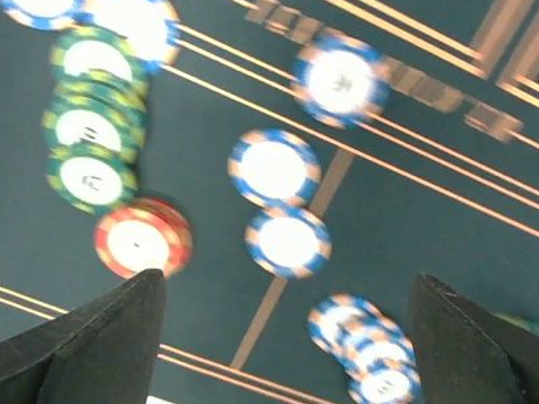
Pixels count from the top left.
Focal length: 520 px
[request] Sliding the camera sideways to centre the green chip @ (85, 172), which way should it move, right or left?
[reply] left
[request] Placing a thin print of this photo face up on a lightbox and looking down, which side would the red-edged chip @ (138, 238) appear on: right or left?
[reply] left
[request] If the red-edged chip @ (138, 238) were slid straight up to the top edge of the photo, would it still be in the right half?
[reply] no
[request] If the image is covered over from the top downward, is the green chip @ (85, 172) hidden before the red-edged chip @ (138, 238)?
[reply] yes
[request] Suppose a robot drags the green chip @ (85, 172) a little to the right. Relative to the image, is that away from the centre or toward the centre?
[reply] toward the centre
